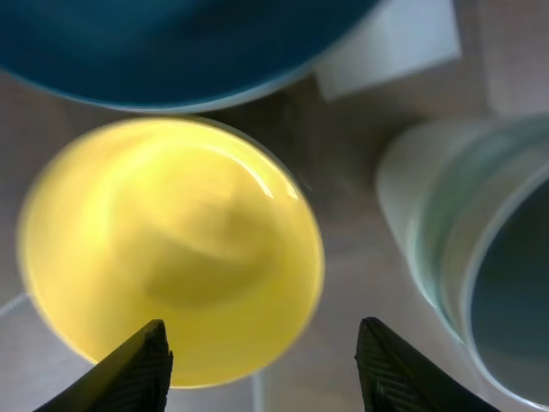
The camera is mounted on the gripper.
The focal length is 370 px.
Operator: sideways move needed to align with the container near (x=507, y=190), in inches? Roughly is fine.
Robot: It comes to 2 inches right.
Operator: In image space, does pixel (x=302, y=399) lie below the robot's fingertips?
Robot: Yes.
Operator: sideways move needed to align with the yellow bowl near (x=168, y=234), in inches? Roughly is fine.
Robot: It comes to 2 inches left.
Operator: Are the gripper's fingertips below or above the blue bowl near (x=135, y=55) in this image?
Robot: In the image, the gripper's fingertips are below the blue bowl near (x=135, y=55).
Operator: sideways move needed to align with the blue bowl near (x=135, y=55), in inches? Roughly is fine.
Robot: It comes to 2 inches left.
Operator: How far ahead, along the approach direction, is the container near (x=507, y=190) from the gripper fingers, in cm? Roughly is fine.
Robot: Something like 1 centimetre.
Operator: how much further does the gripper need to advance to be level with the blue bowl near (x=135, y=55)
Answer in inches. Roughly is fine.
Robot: Still 4 inches.
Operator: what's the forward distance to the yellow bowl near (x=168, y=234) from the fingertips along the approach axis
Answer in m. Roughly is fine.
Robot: Something like 0.10 metres.
